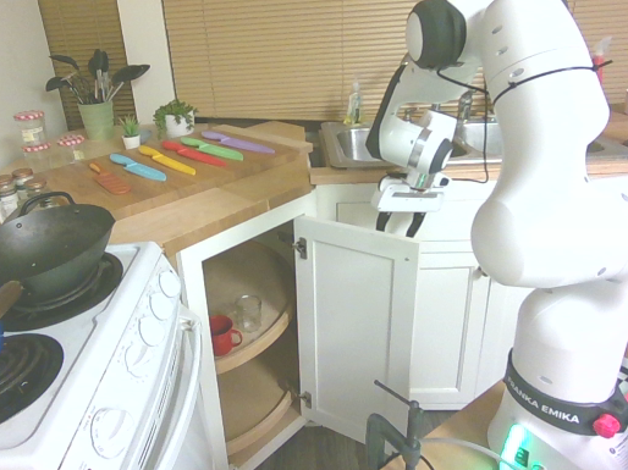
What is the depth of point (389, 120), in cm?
99.2
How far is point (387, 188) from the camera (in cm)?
112.7
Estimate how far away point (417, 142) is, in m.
1.02
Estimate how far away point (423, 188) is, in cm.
114.4
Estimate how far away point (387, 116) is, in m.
0.98
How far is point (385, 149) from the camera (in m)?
1.04
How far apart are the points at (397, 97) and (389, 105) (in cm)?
3.6
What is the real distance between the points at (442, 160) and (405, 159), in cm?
7.6
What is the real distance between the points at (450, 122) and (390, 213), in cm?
25.7
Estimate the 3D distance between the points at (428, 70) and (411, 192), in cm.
40.0
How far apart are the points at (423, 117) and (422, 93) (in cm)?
23.4
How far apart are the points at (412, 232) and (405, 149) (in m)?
0.30
